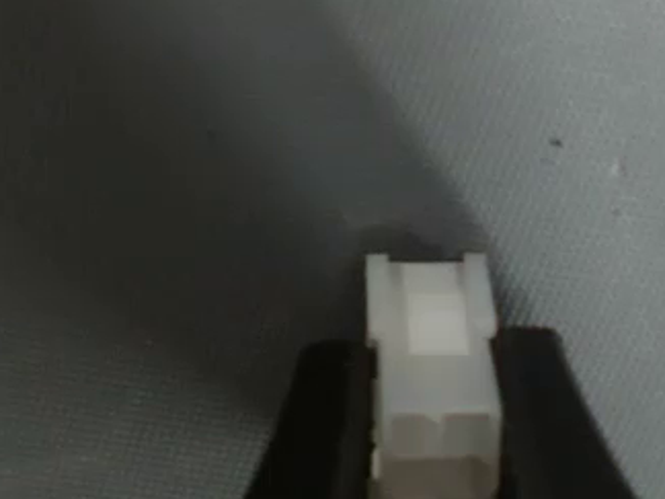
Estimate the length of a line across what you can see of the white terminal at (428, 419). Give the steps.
Physical span ≈ 1.0 cm
Edges: (374, 421), (499, 418)
Span in pixels = √((499 − 374)² + (421 − 418)²) = 125 px
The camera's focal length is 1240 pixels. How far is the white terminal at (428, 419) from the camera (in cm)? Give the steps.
Depth = focal length × physical span / span in pixels = 1240 × 1.0 / 125 = 9.9 cm
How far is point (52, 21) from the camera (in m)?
0.118
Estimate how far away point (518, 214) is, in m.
0.121
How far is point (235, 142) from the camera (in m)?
0.120
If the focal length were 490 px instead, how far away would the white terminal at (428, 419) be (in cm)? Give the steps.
Depth = focal length × physical span / span in pixels = 490 × 1.0 / 125 = 3.9 cm
